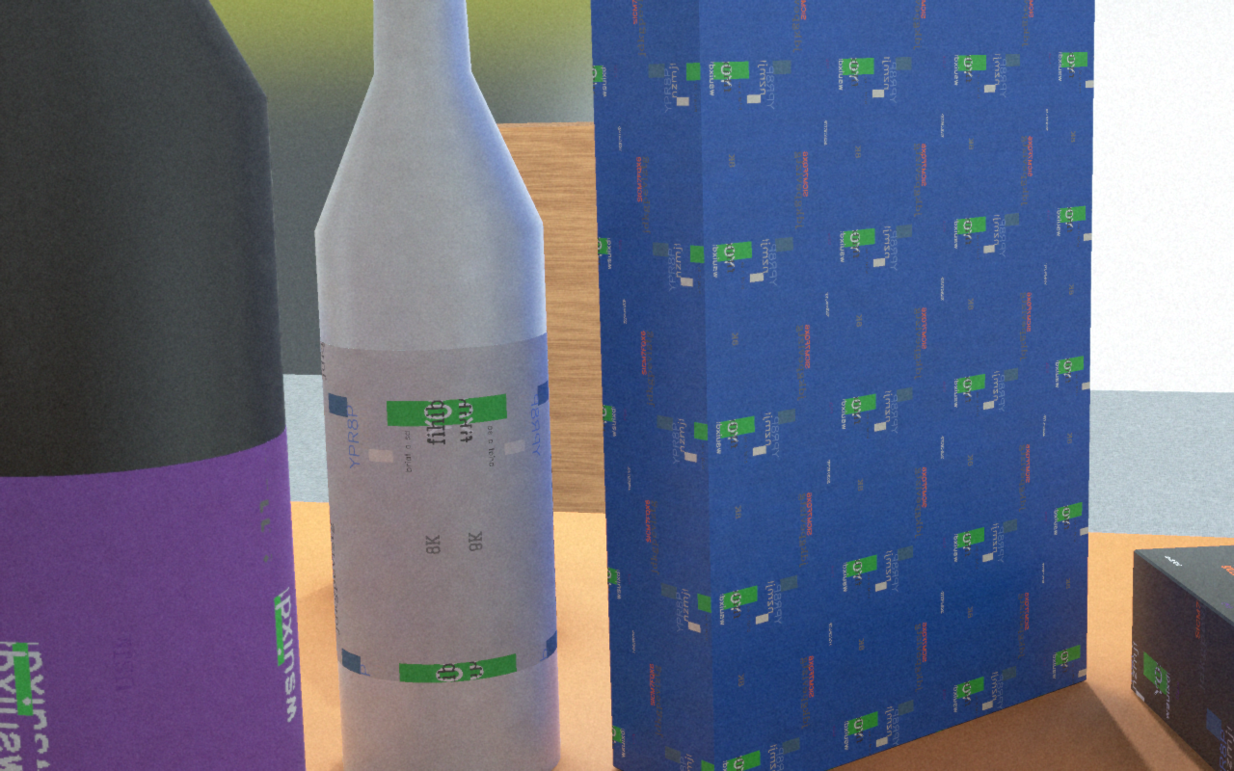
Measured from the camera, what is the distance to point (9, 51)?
401 mm

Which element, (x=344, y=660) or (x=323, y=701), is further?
(x=323, y=701)

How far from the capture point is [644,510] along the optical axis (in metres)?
0.631

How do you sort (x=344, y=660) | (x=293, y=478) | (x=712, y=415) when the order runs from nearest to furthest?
(x=712, y=415) < (x=344, y=660) < (x=293, y=478)

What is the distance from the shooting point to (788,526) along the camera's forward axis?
2.061ft

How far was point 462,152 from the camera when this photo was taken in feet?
2.029

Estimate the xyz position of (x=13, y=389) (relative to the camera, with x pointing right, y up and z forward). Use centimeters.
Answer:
(-12.7, -0.1, 40.6)

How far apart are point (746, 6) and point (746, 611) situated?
7.52 inches

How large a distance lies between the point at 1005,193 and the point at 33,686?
0.393m

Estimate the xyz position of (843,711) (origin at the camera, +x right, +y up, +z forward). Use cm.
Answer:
(7.7, -11.1, 65.5)

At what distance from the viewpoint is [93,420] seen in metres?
0.409

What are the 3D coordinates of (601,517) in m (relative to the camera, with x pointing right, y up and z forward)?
(-0.008, -0.070, 1.031)

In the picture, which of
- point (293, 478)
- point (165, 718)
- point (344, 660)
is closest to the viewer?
point (165, 718)

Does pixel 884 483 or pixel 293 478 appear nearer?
pixel 884 483

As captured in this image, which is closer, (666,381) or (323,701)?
(666,381)

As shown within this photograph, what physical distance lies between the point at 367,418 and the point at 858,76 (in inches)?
7.62

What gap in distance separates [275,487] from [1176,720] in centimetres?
37.2

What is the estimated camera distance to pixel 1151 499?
3714mm

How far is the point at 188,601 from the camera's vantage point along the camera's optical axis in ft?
1.390

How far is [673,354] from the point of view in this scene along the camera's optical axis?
61.0 centimetres

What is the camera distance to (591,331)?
2.420 m

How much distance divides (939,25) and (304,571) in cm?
44.2

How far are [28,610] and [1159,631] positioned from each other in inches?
16.79
